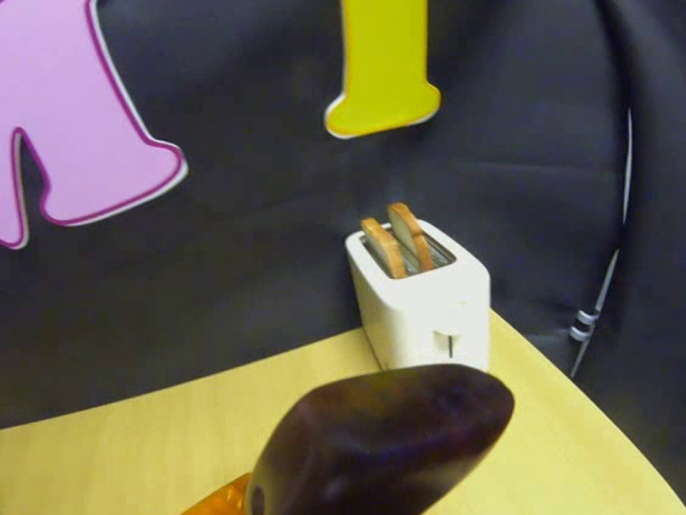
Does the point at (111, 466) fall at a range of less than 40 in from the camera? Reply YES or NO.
YES
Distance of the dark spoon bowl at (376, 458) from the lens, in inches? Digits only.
1.9
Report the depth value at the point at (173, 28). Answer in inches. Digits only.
10.8
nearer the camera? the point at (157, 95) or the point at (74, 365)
point at (157, 95)
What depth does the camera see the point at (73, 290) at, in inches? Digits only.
14.7
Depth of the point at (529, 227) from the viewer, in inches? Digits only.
22.1
